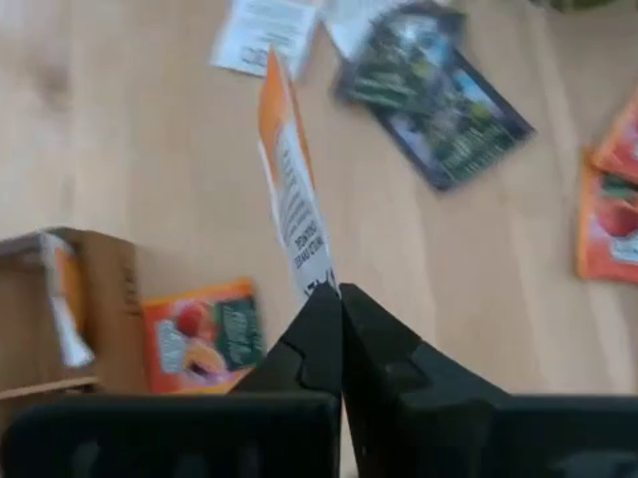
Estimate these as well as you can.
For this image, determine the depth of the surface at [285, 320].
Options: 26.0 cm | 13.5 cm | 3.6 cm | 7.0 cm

26.0 cm

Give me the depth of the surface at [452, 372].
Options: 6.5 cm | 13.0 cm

6.5 cm

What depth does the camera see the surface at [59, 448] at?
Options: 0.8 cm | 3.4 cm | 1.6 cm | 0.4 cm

3.4 cm

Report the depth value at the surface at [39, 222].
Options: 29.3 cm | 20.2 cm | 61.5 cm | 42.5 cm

29.3 cm

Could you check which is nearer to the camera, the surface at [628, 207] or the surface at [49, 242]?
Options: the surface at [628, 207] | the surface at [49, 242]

the surface at [49, 242]

